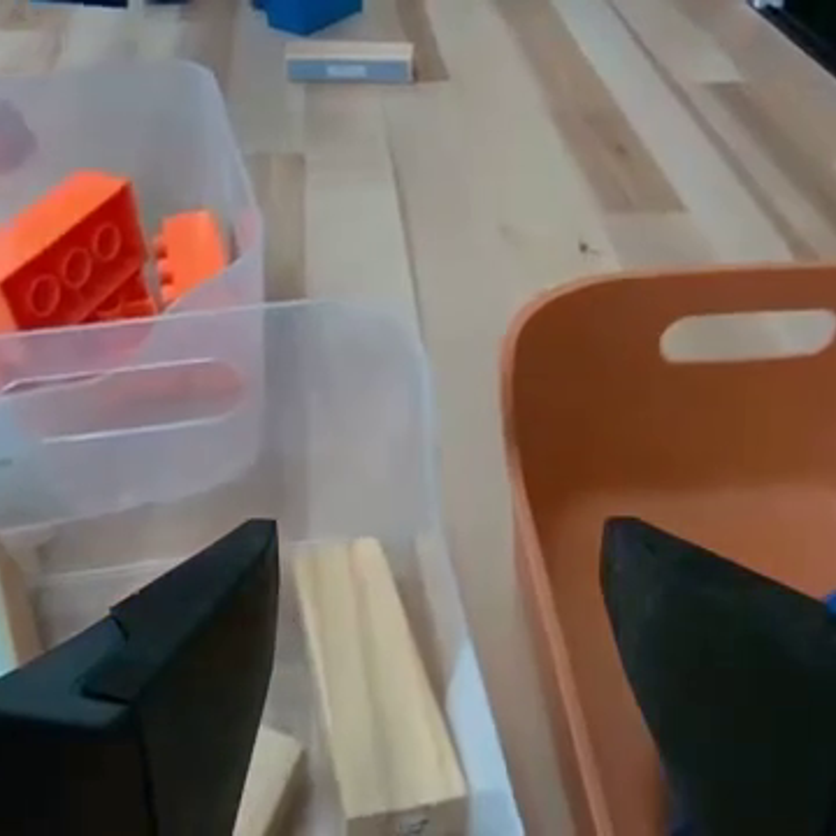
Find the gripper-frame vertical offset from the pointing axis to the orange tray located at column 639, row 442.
down by 2.1 centimetres
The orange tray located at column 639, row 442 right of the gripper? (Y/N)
Y
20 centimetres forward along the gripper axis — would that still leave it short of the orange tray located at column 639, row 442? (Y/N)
N
